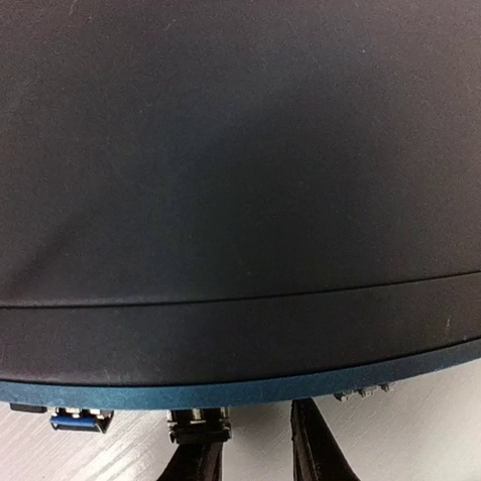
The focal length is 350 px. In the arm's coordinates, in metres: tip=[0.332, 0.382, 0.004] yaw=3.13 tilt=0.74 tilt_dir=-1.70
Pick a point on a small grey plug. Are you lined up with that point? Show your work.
Small grey plug: at (200, 426)
Going straight down, the gripper lands at: (253, 412)
Offset right in the image ≈ -0.014 m
Offset up in the image ≈ 0.005 m (as if seen from straight overhead; perspective puts the point's pixel below the landing spot)
Image right, in the arm's axes = (cos(yaw), sin(yaw)) = (cos(3.13), sin(3.13)) = (-1.000, 0.012)
Image up, in the arm's axes = (-sin(yaw), cos(yaw)) = (-0.012, -1.000)
Move = offset right * image right + offset up * image up = -0.014 * (-1.000, 0.012) + 0.005 * (-0.012, -1.000) = (0.014, -0.005) m
Goal = tip + move = (0.332, 0.382) + (0.014, -0.005) = (0.346, 0.377) m
Distance to move = sqrt(0.014^2 + (-0.005)^2) = 0.015 m
Lined up (within 0.02 m)? 0.015 < 0.02, so yes
